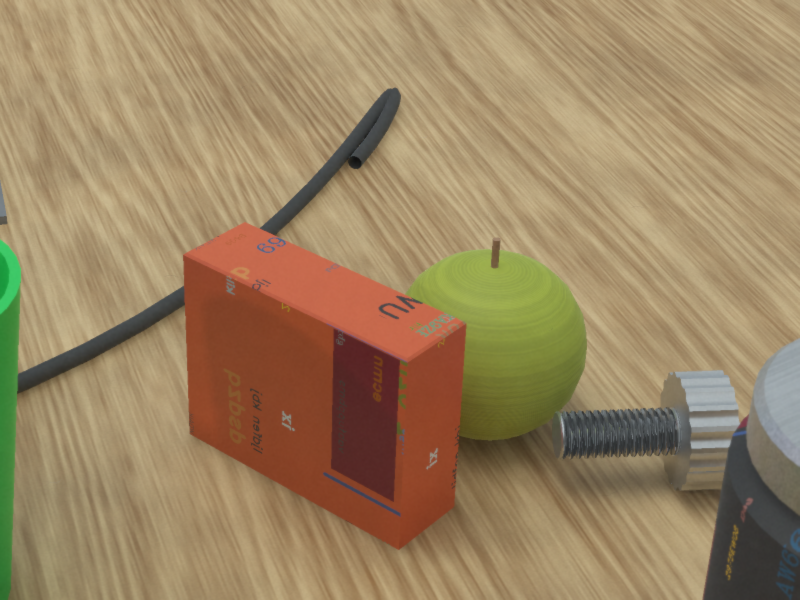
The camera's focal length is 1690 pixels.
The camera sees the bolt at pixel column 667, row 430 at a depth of 0.537m.
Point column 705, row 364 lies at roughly 0.612m from the camera.
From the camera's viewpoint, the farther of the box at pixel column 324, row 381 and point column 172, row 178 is point column 172, row 178.
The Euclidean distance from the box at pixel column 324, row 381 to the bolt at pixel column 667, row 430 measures 0.113m.
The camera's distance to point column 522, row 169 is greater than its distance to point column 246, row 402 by 0.200m.
